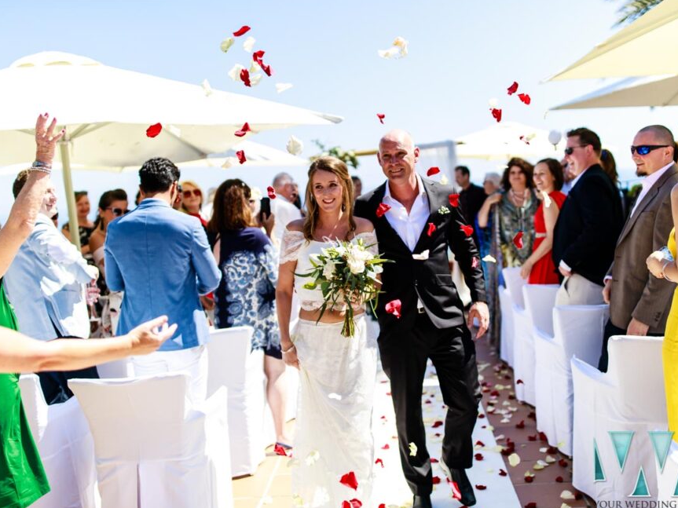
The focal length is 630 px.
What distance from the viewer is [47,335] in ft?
12.6

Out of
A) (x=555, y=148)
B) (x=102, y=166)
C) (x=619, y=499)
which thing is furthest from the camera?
(x=102, y=166)

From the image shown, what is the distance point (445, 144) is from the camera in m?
15.5

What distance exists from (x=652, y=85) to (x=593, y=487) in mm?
5448

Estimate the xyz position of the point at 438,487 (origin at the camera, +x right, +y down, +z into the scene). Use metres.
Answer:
(0.64, 1.50, 4.04)

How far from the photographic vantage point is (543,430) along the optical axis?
4789 mm

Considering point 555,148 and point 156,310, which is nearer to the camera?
point 156,310

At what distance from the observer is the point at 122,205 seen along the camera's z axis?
663cm

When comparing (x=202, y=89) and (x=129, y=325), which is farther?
(x=202, y=89)

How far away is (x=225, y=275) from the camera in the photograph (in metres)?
4.76

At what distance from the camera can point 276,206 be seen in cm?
719

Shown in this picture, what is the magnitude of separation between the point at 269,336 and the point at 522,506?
216 centimetres

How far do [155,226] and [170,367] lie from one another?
880mm

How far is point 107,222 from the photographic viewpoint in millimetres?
6486

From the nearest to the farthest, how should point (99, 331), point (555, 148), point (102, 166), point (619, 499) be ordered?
point (619, 499) < point (555, 148) < point (99, 331) < point (102, 166)

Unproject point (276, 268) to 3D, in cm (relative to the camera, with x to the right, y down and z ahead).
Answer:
(-48, 11, 492)

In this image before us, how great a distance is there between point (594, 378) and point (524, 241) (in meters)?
3.59

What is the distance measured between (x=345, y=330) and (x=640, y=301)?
5.52 feet

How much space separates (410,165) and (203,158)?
4372mm

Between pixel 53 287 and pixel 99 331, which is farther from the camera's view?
pixel 99 331

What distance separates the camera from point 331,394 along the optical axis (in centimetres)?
338

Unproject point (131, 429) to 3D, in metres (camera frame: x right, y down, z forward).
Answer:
(-1.09, 0.92, 3.33)

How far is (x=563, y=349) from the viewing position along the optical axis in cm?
429
